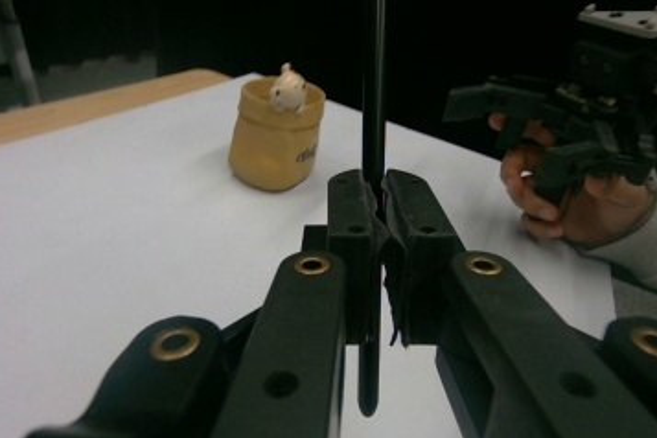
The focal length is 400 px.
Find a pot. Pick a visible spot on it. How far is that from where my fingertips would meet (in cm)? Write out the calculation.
Where the fingertips would meet: pixel (381, 228), depth ≈ 11.2 cm
Pot: pixel (273, 138), depth ≈ 32.9 cm
Ahead = object depth − fingertip depth = 32.9 − 11.2 = 21.7 cm
Right of the fingertips ≈ -7.0 cm
Down from the fingertips ≈ -7.0 cm
Total distance = √(ahead² + right² + down²) = √(21.7² + (-7.0)² + (-7.0)²) = 23.9 cm
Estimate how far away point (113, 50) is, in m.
2.23
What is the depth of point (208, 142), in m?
0.41
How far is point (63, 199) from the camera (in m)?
0.30
